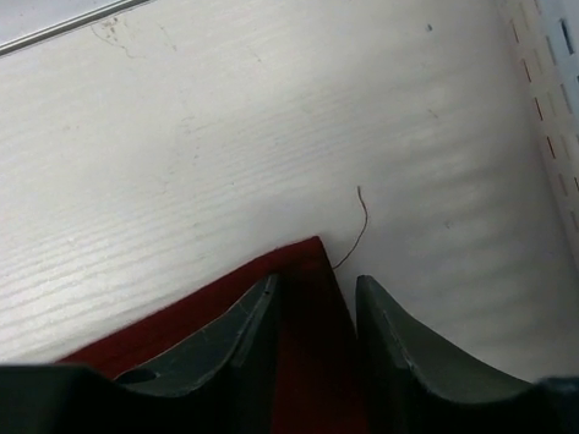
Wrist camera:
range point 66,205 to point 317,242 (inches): 3.2
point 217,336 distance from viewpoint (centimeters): 9.5
